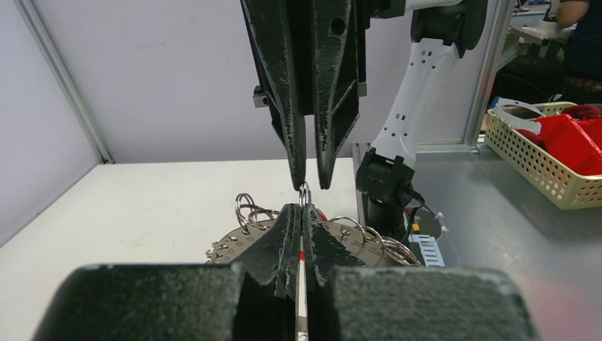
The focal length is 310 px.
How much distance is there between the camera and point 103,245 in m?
0.57

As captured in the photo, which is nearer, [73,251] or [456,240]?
[456,240]

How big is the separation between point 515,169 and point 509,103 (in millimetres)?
162

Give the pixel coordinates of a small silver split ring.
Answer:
(304, 194)

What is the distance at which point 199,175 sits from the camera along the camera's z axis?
74.9cm

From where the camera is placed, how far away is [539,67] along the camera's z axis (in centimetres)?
197.9

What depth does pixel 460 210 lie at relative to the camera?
585 mm

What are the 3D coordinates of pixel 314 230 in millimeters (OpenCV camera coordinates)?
(3, 20, 106)

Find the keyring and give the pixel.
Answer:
(242, 217)

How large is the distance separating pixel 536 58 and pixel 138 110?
2.36m

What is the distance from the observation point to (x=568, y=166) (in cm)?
57.7

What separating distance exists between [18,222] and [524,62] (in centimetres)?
263.8

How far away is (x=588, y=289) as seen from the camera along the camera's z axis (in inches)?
16.95

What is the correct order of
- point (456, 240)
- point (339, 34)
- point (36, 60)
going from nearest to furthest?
point (339, 34), point (456, 240), point (36, 60)

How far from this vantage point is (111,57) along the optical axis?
73.5 centimetres

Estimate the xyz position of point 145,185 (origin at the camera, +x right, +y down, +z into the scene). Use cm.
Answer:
(-37.9, 3.1, 73.0)

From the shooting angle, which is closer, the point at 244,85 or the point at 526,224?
the point at 526,224

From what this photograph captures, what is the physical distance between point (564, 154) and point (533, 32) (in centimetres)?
150.8

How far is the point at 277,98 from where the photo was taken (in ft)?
0.54

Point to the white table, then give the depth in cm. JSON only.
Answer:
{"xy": [142, 206], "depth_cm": 66.5}
